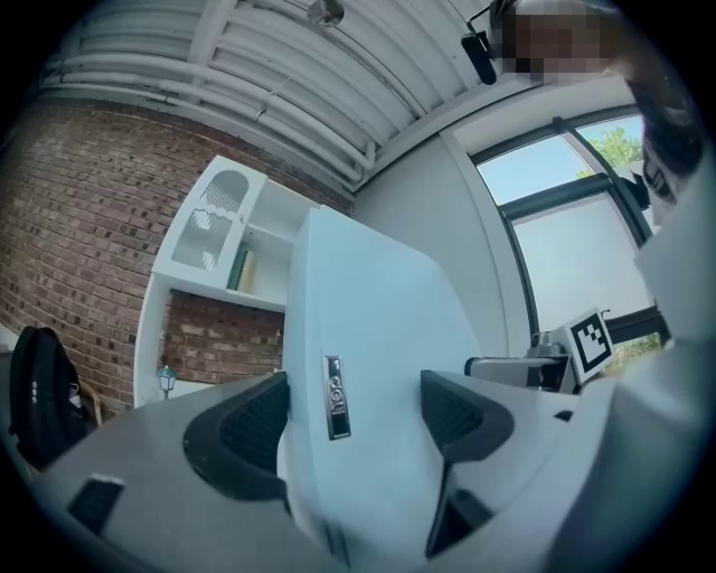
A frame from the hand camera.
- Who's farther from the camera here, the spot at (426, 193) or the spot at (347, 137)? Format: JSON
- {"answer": "spot at (347, 137)"}
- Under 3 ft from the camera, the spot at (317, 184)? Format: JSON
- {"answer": false}
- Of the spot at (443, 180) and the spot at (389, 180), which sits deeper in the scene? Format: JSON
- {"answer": "spot at (389, 180)"}
